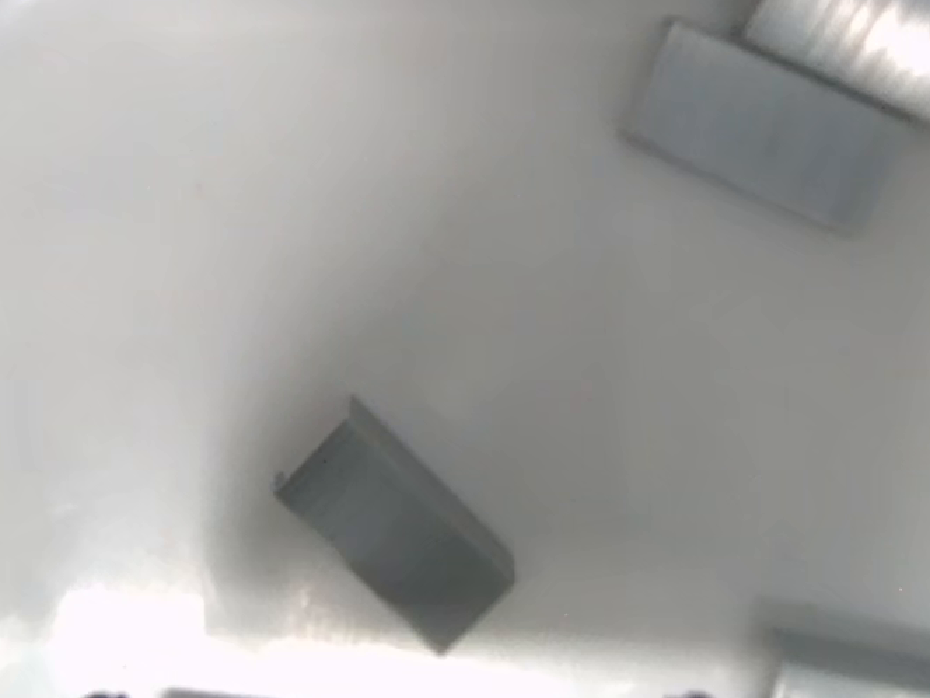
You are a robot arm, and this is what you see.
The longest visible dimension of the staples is 0.028 m.
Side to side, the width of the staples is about 0.015 m.
